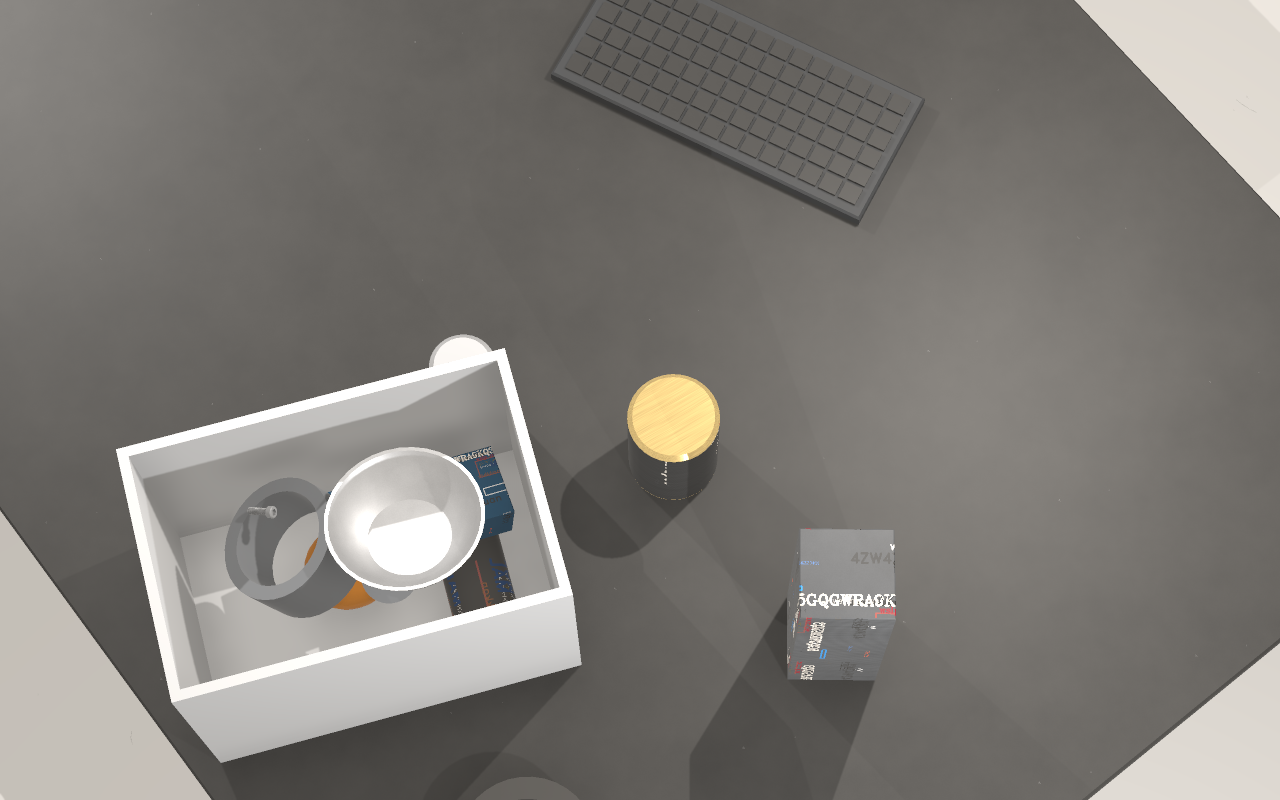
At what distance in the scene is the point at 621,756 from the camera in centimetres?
205.5

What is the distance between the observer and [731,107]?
222.6 cm

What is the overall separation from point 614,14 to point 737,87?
12.9 centimetres

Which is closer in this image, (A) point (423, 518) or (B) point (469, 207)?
(A) point (423, 518)

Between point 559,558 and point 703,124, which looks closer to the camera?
point 559,558

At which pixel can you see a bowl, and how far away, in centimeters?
(404, 519), 195.8 centimeters

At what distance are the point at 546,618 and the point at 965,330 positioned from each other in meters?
0.486

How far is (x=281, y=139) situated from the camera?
2.238m

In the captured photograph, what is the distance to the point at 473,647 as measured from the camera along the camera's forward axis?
6.350 feet

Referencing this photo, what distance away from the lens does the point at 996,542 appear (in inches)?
83.15

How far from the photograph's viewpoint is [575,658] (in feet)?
6.741

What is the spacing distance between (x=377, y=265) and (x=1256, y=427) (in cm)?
75.6

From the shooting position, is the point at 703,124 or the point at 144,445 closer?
the point at 144,445

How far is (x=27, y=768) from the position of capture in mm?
2696

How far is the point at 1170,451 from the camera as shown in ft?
7.011

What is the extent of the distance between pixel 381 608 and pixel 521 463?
194mm

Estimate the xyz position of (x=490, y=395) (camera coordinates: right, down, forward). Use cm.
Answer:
(-11.7, -0.4, 200.2)

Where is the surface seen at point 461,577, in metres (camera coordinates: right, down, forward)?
(-0.143, 0.142, 2.050)
